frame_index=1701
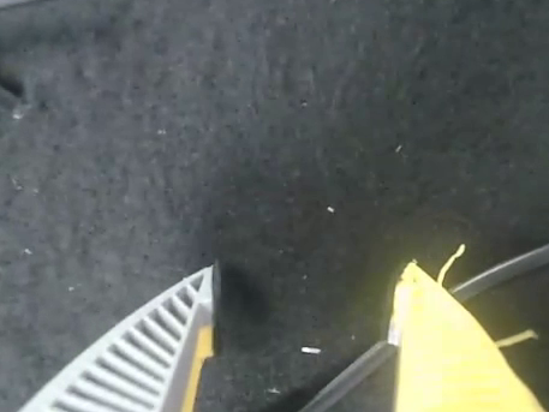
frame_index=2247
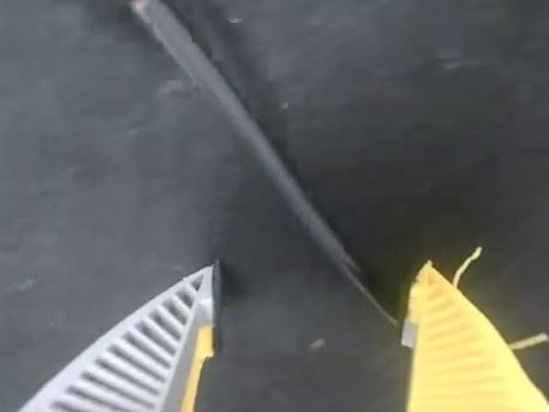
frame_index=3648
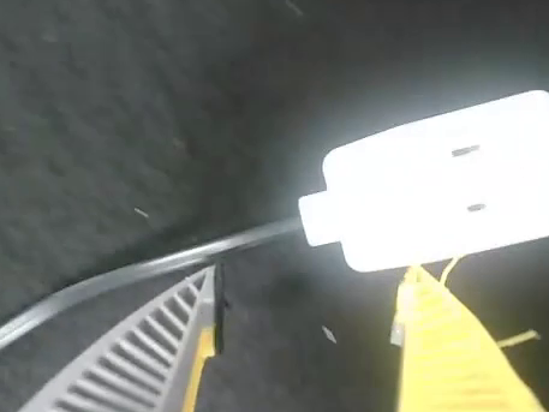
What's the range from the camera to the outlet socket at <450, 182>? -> 11.8 centimeters
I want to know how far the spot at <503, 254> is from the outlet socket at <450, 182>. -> 3.9 centimeters
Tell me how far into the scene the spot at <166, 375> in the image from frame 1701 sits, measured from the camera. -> 9.0 centimeters
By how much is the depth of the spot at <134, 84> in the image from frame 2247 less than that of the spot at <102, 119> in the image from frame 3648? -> 3.5 centimeters
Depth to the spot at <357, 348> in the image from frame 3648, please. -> 15.0 centimeters
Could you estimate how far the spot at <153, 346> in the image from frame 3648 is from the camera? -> 9.9 centimeters
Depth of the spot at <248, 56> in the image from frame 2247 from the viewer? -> 10.1 centimeters
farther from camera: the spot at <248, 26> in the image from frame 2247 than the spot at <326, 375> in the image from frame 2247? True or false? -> false
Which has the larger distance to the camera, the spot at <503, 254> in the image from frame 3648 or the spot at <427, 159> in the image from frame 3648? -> the spot at <503, 254> in the image from frame 3648
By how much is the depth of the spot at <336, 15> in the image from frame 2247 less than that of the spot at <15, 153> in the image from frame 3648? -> 3.9 centimeters
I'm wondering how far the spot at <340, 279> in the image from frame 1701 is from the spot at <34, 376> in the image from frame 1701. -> 7.4 centimeters
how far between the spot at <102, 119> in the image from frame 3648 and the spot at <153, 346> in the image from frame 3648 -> 6.4 centimeters
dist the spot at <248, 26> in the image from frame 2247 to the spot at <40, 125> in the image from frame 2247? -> 4.4 centimeters
